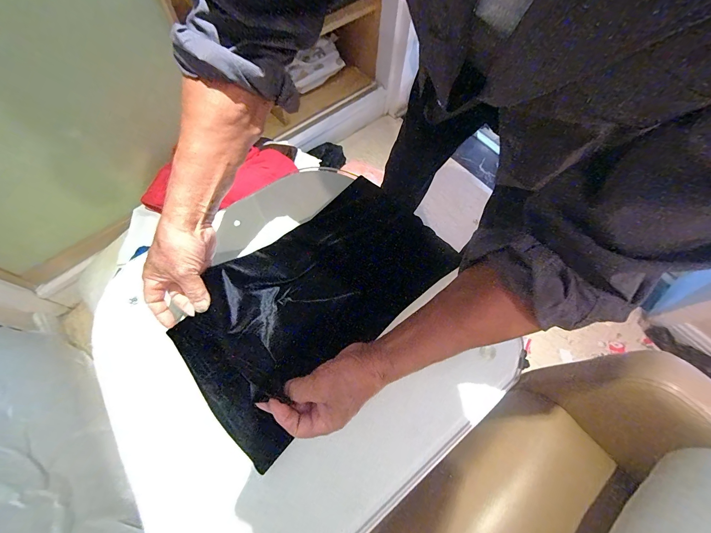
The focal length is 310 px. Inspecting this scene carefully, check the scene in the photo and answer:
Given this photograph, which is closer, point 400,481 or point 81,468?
point 400,481

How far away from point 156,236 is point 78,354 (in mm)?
817

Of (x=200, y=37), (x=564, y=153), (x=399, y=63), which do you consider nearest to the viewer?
(x=564, y=153)

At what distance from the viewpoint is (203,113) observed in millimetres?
341

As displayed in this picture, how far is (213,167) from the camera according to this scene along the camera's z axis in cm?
36.8

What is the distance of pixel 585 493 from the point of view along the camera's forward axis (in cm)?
47.5

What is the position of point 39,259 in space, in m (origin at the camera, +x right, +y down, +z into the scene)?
(-0.843, -0.019, 0.825)

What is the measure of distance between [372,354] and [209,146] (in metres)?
0.30

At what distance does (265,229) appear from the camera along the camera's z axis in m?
0.55

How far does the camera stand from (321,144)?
3.970ft

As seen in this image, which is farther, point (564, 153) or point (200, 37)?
point (200, 37)

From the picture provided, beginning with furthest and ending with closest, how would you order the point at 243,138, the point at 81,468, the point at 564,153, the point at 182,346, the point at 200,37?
1. the point at 81,468
2. the point at 182,346
3. the point at 243,138
4. the point at 200,37
5. the point at 564,153

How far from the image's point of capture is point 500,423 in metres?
0.58

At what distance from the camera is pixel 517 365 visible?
0.47 metres

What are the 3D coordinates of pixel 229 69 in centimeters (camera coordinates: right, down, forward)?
(-12.6, -19.7, 30.9)

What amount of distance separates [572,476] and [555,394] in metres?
0.12

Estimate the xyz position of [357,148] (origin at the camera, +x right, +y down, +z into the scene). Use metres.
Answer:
(0.009, -0.494, 1.290)

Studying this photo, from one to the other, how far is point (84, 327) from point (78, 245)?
26.7 centimetres

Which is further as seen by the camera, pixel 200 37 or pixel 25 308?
pixel 25 308

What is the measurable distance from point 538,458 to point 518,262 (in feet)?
1.48

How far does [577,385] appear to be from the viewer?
515 mm

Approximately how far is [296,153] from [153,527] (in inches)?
34.21

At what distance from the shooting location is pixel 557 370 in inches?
21.34
